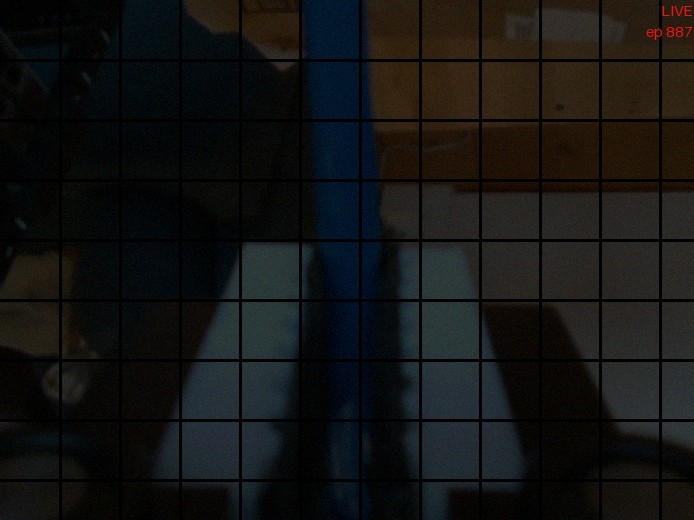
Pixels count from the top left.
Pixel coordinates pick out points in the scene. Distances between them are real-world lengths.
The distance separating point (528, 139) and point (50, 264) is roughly 105.6cm.
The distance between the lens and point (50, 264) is 157.6cm.
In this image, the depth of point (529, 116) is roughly 71.5cm.
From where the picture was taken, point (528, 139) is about 181.0cm away.
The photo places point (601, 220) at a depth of 191.1cm.
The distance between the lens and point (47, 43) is 61.0cm.
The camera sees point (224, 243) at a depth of 119.2cm.
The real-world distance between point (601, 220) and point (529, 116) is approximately 127.9cm.
